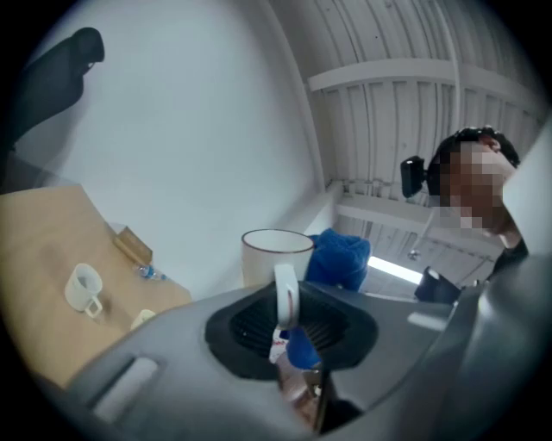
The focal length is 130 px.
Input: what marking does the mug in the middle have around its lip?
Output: it has a thin dark reddish-brown line around the rim.
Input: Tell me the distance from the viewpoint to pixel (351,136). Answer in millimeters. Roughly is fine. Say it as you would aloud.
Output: one thousand three hundred millimetres
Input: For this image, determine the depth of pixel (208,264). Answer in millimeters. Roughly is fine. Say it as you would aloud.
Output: nine hundred ten millimetres
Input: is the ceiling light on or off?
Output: it's on
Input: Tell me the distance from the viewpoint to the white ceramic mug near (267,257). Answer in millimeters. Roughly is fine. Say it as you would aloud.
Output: one hundred five millimetres
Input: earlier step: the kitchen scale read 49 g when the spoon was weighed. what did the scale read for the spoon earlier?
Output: the scale read 49 g for the spoon.
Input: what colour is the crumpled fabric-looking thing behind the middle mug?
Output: bright blue
